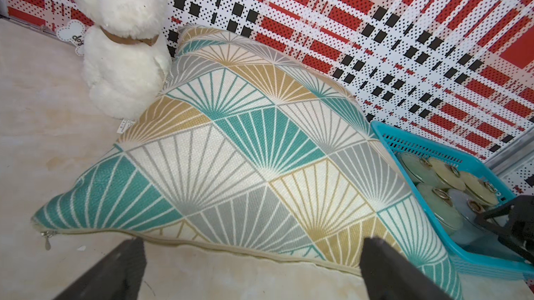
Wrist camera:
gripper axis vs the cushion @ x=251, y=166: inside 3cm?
No.
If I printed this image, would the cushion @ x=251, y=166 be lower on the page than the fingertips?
No.
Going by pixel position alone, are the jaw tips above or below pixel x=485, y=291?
Above.
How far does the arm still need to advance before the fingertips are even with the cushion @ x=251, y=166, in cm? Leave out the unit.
10.9
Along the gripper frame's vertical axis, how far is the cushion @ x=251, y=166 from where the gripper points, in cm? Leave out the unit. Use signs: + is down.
4.4
